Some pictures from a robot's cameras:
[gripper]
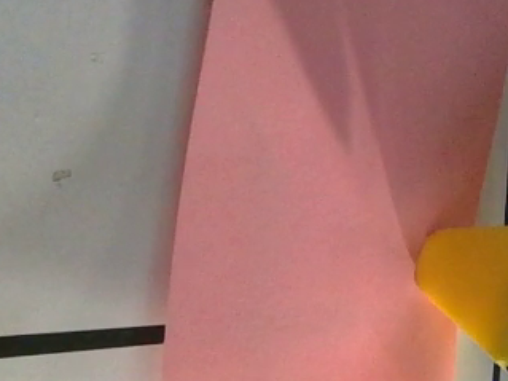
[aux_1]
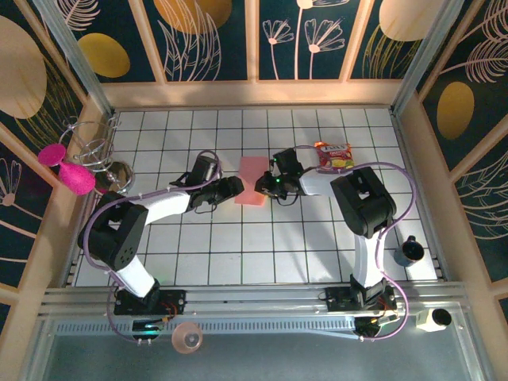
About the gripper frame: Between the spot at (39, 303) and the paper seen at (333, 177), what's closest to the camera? spot at (39, 303)
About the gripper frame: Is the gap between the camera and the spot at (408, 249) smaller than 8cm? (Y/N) N
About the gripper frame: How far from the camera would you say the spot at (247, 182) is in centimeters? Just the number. 14.2
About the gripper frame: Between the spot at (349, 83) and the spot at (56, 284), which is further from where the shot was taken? spot at (349, 83)
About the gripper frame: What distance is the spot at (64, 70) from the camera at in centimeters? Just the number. 11.9
